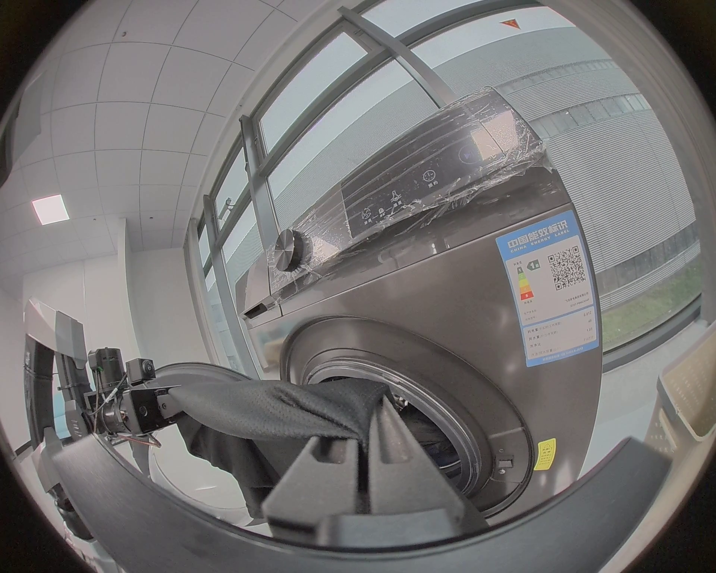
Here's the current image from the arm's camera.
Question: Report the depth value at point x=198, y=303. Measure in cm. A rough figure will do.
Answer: 234 cm.

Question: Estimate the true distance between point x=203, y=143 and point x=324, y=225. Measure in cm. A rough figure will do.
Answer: 247 cm.

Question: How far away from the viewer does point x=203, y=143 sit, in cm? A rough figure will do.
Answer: 143 cm.

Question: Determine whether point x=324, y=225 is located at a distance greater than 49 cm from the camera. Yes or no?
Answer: No.

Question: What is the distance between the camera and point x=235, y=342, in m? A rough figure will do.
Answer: 2.06 m.

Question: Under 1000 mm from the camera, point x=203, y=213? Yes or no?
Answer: No.

